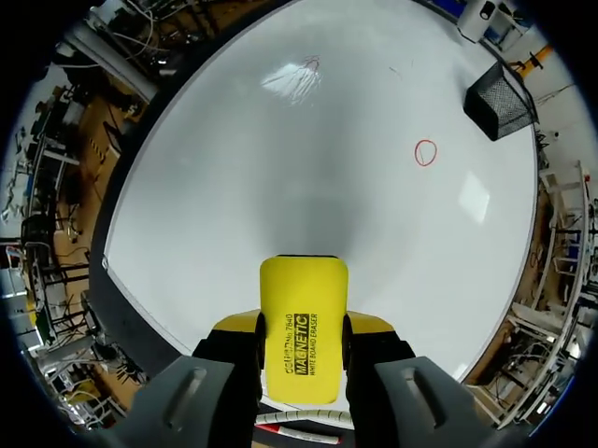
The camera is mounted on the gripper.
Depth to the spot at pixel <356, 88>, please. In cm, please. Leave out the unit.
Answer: 17.4
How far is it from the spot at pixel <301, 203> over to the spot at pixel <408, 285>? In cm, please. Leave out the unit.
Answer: 13.2
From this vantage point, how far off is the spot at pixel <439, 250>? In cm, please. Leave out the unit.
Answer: 16.8
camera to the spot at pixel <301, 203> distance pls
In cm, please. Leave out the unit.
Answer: 17.5
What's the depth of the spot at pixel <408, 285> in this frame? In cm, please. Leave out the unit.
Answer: 16.9
